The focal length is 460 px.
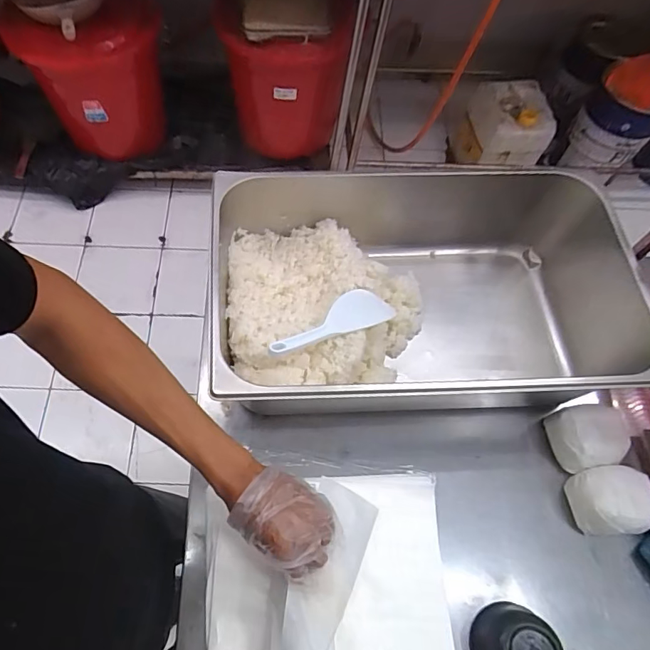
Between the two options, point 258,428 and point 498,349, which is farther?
point 498,349

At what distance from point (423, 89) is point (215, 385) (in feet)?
7.740

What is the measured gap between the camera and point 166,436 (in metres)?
0.428

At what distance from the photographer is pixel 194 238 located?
5.949 ft

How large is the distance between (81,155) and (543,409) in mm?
1894

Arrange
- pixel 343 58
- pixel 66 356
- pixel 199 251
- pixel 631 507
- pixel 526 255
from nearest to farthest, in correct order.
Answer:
pixel 66 356 < pixel 631 507 < pixel 526 255 < pixel 343 58 < pixel 199 251

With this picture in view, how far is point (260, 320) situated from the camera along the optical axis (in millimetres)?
599

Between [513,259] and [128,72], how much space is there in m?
1.311

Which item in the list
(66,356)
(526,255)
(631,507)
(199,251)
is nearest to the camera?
(66,356)

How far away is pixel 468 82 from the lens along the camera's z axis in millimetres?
2102

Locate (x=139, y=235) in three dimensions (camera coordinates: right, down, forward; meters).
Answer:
(-0.731, -0.347, 1.777)

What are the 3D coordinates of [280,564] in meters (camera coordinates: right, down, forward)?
(-0.044, 0.234, 0.427)

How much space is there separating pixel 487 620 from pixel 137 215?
5.793ft

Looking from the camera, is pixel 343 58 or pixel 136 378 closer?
pixel 136 378

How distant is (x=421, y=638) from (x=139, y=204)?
178.4 cm

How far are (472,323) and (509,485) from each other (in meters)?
0.246

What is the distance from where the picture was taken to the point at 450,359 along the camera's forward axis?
70.9cm

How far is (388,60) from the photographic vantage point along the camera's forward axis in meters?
2.339

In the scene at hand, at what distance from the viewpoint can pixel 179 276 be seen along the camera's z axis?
1.896 m

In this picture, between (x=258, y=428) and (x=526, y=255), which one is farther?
(x=526, y=255)

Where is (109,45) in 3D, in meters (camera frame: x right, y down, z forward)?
(-0.717, -0.913, 1.551)

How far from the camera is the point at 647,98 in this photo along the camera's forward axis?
1994mm

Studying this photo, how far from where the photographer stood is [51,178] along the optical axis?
5.805 ft
